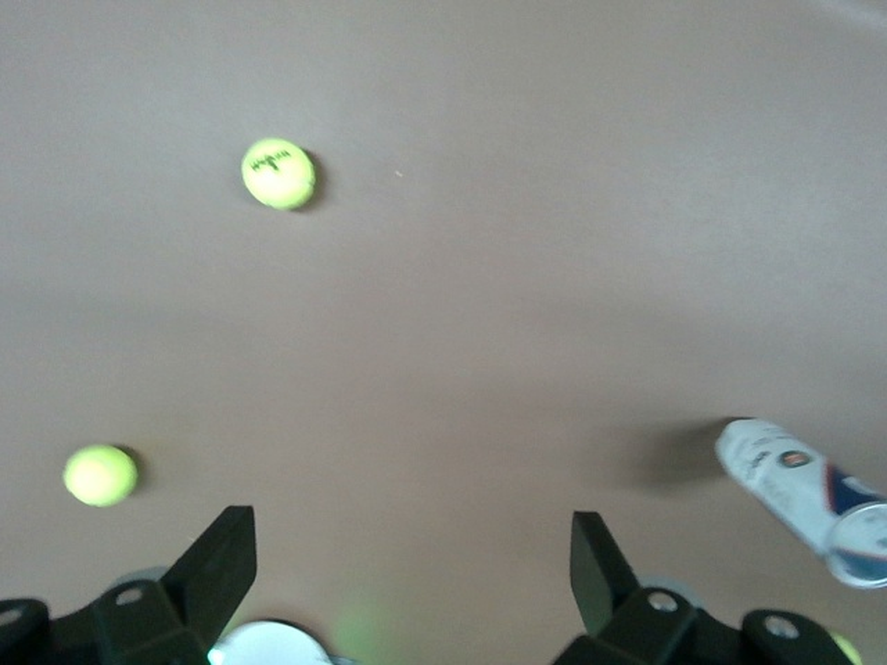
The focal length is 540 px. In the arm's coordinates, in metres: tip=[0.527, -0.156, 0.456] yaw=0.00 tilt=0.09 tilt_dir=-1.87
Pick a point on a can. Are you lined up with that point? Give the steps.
Can: at (836, 513)
Going straight down, the gripper lands at: (450, 320)
Error right in the image ≈ 0.323 m
Error up in the image ≈ -0.139 m
Image right, in the arm's axes = (cos(yaw), sin(yaw)) = (cos(0.00), sin(0.00)) = (1.000, 0.000)
Image up, in the arm's axes = (-sin(yaw), cos(yaw)) = (0.000, 1.000)
Move = error right × image right + error up × image up = 0.323 × (1.000, 0.000) + (-0.139) × (0.000, 1.000) = (0.323, -0.139) m
New position = tip + move = (0.527, -0.156) + (0.323, -0.139) = (0.850, -0.295) m
Distance to move = √(0.323² + (-0.139)²) = 0.352 m
Lined up (within 0.02 m)? 0.352 ≥ 0.02, so no
